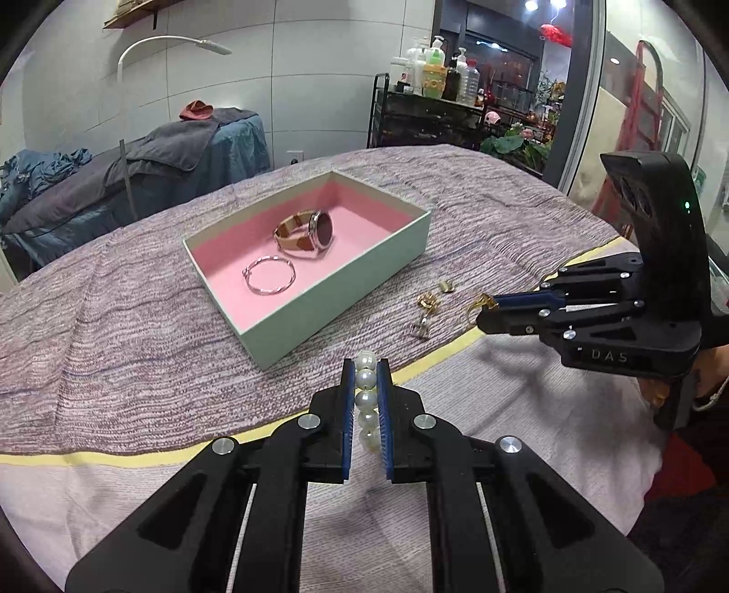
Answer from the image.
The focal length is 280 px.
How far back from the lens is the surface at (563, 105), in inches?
about 44.0 in

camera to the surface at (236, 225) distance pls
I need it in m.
about 0.268 m

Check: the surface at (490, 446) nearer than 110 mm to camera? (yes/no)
yes

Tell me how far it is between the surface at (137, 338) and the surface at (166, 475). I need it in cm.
about 13.5 cm

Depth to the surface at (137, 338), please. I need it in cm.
about 19.7 cm

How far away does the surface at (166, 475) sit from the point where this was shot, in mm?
about 125 mm

